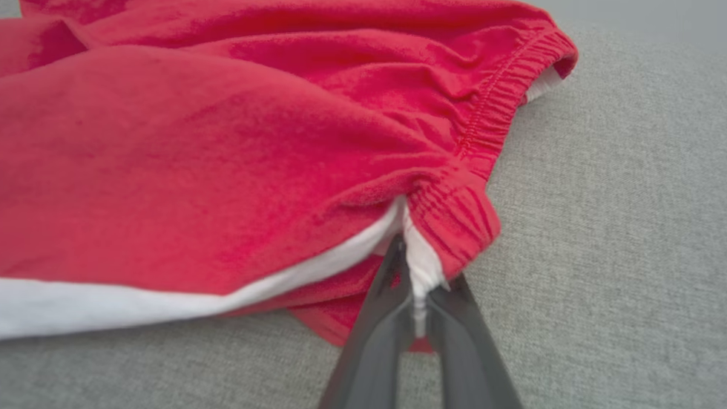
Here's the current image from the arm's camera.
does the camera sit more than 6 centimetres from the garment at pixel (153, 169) Yes.
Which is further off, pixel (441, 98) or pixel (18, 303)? Pixel (441, 98).
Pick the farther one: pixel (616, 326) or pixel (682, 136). Pixel (682, 136).
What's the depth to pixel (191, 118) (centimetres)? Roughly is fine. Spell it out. Thirteen centimetres.
